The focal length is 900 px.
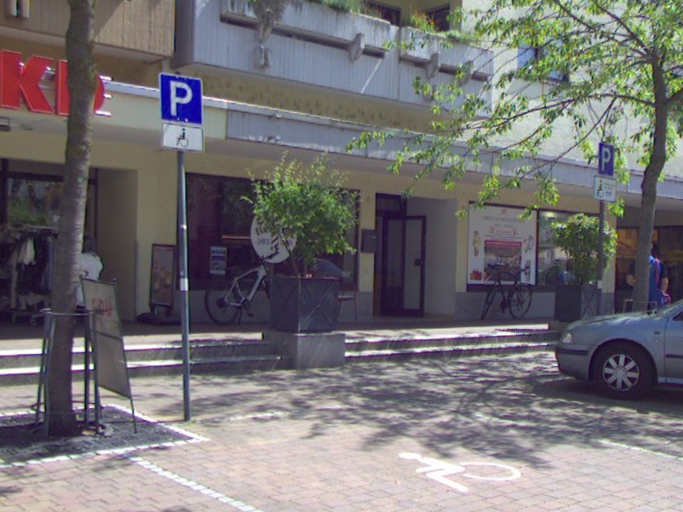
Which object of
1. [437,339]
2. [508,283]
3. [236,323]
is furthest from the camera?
[508,283]

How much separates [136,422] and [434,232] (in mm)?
12297

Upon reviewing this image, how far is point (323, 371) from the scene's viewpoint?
11.0m

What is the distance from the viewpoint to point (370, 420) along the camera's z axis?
26.4 ft

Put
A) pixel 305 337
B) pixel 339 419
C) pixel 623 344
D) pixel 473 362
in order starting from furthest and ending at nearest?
pixel 473 362 > pixel 305 337 > pixel 623 344 > pixel 339 419

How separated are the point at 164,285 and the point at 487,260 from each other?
314 inches

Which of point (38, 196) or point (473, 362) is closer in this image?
point (473, 362)

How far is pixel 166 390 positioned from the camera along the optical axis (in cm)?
913

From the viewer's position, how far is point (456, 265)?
1837 cm

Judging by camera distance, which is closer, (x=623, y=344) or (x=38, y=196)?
(x=623, y=344)

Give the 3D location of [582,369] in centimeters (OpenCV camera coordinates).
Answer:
(272, 123, 1013)

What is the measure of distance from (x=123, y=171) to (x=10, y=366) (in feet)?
17.2

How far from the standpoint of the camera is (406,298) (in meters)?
19.4

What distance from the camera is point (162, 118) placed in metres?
7.88

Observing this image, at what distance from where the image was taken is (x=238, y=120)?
12349 millimetres

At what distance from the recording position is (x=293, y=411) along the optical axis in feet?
27.3

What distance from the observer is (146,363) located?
1009 centimetres

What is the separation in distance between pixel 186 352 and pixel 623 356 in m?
5.04

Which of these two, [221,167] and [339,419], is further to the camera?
[221,167]

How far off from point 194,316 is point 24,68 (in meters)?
5.26

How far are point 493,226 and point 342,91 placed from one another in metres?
5.06

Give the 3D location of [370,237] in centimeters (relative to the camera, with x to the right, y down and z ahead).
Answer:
(53, -32, 1662)

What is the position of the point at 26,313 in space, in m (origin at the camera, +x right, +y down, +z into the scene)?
(-4.54, 0.80, 12.85)
